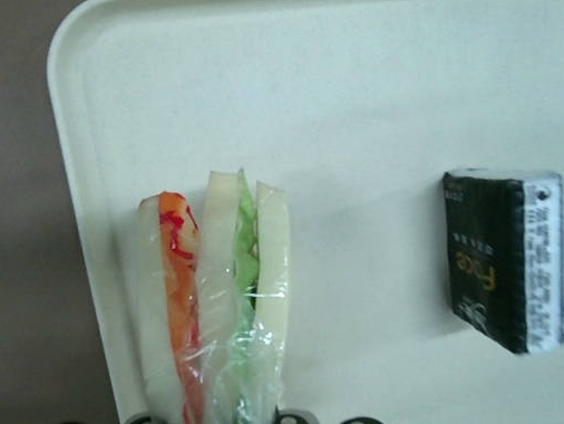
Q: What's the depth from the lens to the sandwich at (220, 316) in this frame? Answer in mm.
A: 113 mm
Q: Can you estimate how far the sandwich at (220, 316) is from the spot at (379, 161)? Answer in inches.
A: 5.4 in
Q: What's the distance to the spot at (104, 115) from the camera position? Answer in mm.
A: 200 mm
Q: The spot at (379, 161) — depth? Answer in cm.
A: 22.0 cm
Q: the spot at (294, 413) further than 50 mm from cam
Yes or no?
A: yes
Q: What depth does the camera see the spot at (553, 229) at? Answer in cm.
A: 16.9 cm
